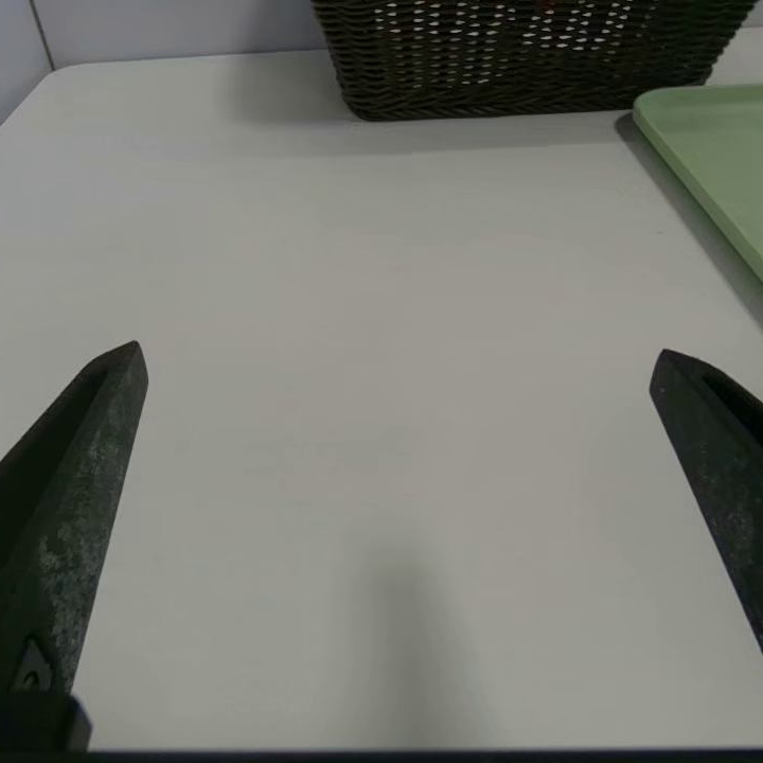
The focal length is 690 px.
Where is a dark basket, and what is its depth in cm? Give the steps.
Position in the image: (436, 56)
Opposite edges: (333, 59), (715, 59)
Span in the image = 715 - 333 = 382 px
Physical span ≈ 23.8 cm
Depth = focal length × physical span / span in the image = 690 × 23.8 / 382 = 43.0 cm
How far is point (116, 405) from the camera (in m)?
0.11
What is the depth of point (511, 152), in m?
0.41
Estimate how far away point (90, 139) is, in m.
0.46
